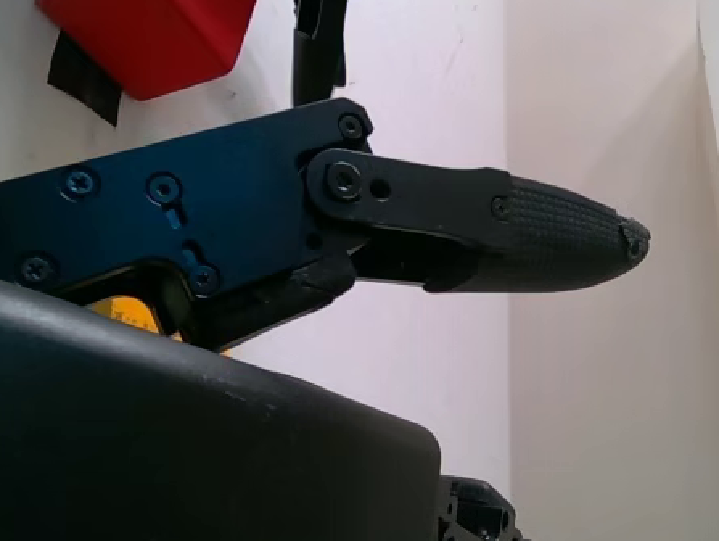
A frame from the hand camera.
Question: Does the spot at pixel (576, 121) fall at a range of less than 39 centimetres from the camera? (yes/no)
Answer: no

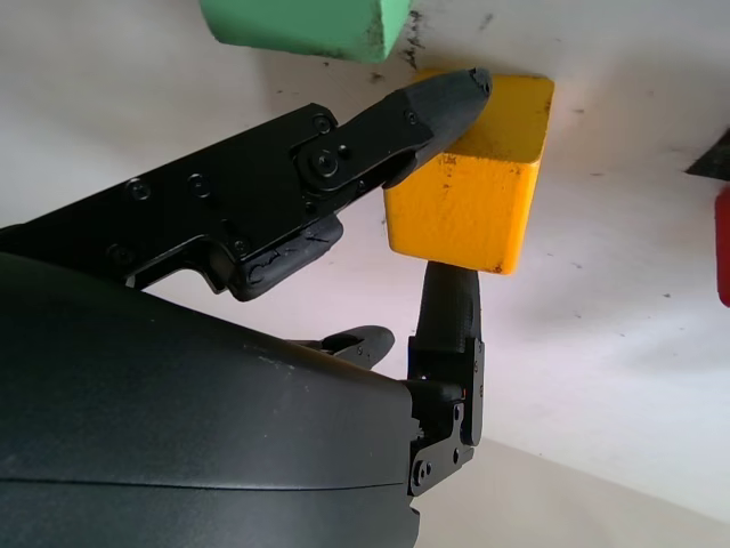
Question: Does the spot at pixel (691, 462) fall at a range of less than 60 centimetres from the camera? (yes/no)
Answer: yes

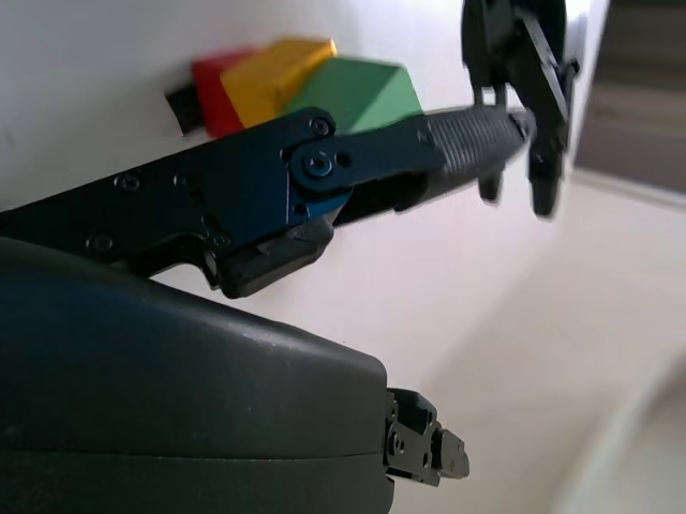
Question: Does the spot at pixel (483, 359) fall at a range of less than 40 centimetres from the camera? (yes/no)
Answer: no

